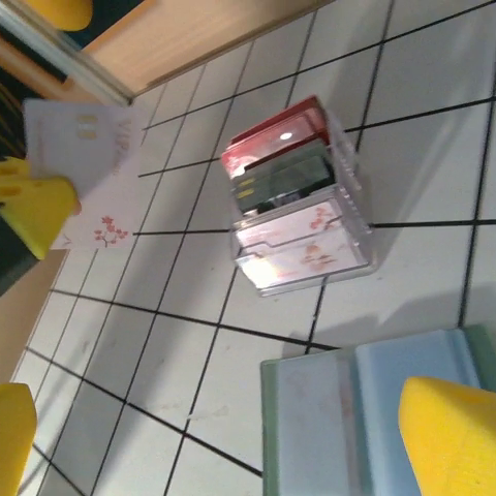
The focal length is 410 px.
Estimate the straight-line distance from the gripper tips to the card located at (80, 142). Give it in cm. Just the number. 15.2
